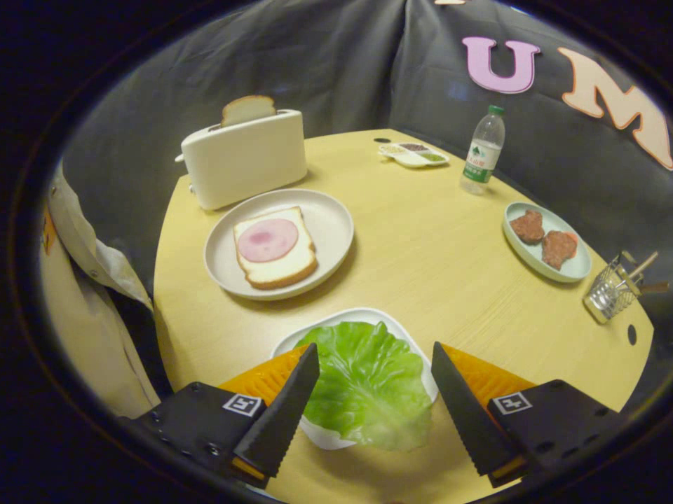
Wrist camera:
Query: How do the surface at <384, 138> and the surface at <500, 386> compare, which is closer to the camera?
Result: surface at <500, 386>
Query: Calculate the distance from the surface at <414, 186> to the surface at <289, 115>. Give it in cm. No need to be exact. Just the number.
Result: 29
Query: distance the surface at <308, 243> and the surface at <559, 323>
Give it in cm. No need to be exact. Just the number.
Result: 37
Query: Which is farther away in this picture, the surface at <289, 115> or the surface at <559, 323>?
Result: surface at <289, 115>
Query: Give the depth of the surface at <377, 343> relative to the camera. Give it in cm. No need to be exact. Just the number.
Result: 19
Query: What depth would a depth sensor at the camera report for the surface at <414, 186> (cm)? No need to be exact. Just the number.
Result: 43
